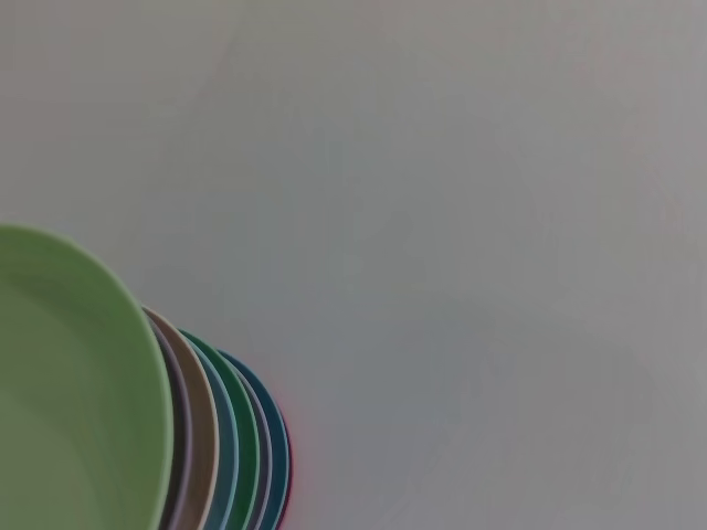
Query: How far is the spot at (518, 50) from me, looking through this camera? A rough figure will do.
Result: 61 centimeters.
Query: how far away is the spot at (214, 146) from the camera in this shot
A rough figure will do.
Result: 64 centimeters.
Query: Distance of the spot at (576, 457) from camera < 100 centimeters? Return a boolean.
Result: True
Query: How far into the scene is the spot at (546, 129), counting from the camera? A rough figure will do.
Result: 58 centimeters.
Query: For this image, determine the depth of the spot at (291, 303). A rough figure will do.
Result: 56 centimeters.
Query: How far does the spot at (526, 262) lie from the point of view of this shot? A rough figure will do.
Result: 54 centimeters.
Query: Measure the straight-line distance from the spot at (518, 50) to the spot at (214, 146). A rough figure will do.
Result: 29 centimeters.
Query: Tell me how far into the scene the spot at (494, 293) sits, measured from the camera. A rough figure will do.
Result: 54 centimeters.
